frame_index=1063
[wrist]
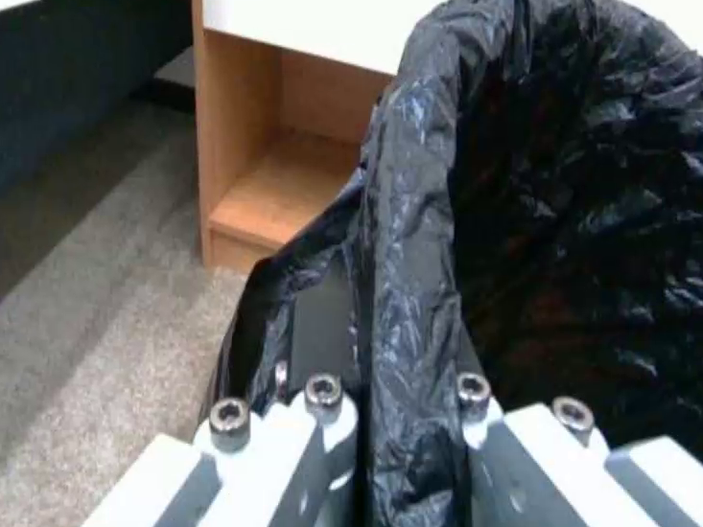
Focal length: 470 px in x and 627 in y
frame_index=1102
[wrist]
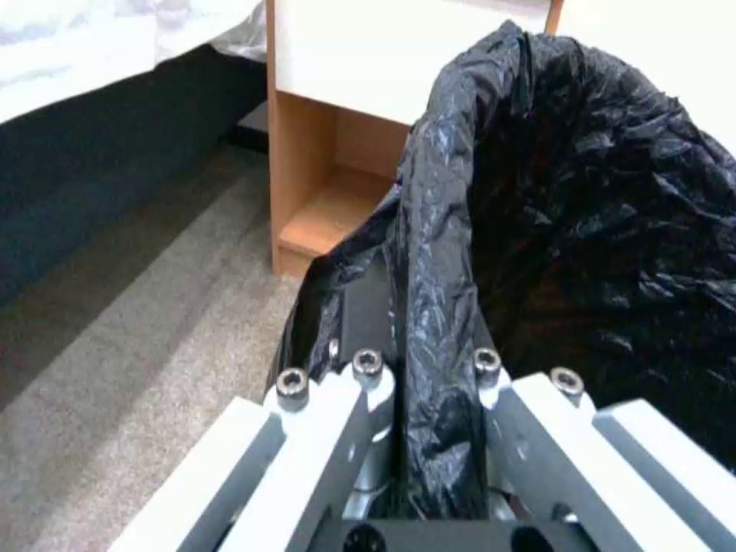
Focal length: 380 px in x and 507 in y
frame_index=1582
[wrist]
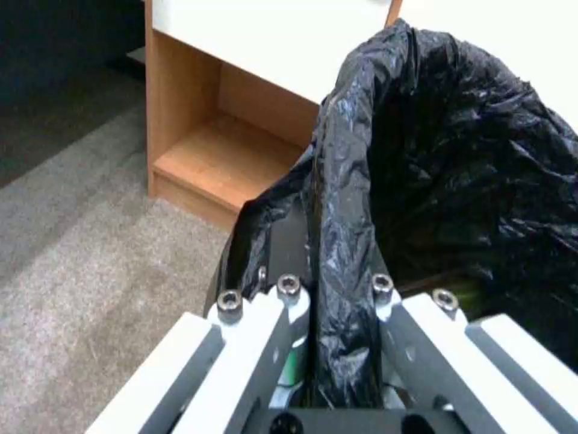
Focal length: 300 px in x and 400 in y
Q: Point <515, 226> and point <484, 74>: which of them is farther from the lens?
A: Point <515, 226>.
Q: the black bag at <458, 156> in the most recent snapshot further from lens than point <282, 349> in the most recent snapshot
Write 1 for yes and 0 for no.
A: 1
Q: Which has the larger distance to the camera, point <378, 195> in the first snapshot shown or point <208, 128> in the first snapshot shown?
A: Point <208, 128> in the first snapshot shown.
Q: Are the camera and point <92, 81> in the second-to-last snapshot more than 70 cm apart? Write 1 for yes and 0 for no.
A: 0
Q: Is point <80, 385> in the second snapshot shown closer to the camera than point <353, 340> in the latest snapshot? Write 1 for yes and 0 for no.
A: 0
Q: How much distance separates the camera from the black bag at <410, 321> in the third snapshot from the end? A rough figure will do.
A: 10 cm.
